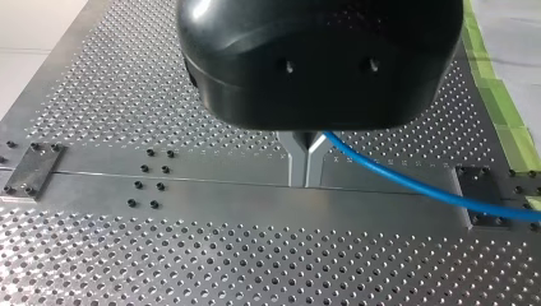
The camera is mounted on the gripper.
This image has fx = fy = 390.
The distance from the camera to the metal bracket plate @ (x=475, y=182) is 545 mm.
